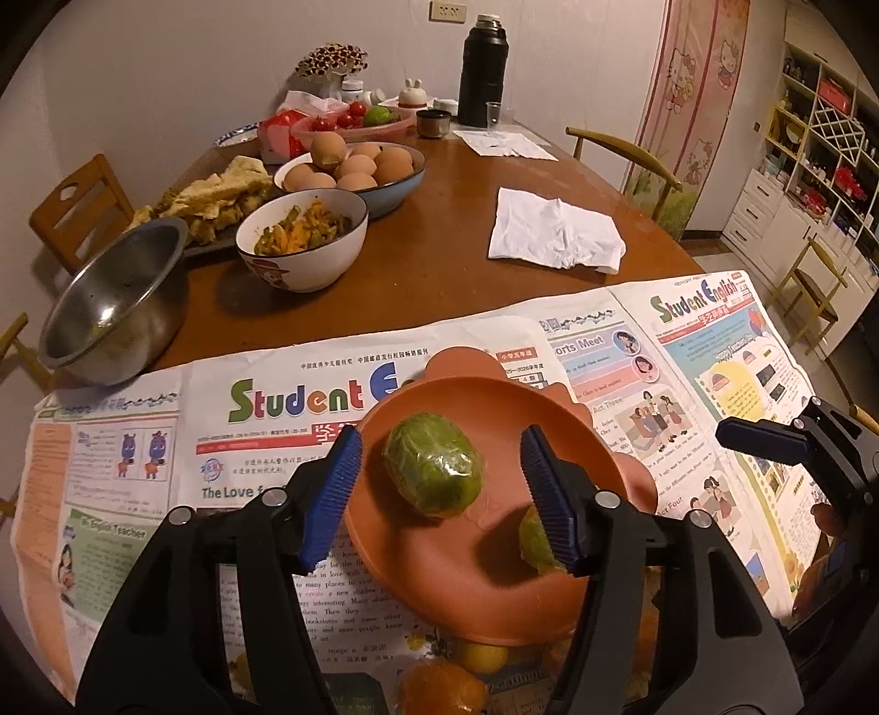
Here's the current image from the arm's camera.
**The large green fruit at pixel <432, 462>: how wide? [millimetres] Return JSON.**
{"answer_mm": 51}

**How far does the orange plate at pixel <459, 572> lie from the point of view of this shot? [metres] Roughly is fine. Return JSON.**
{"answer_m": 0.14}

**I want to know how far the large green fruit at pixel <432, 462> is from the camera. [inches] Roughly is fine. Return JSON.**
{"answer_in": 6}

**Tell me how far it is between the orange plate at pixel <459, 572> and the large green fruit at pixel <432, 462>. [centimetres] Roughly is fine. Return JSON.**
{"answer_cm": 6}

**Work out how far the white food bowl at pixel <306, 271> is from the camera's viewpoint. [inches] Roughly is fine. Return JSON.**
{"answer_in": 9}

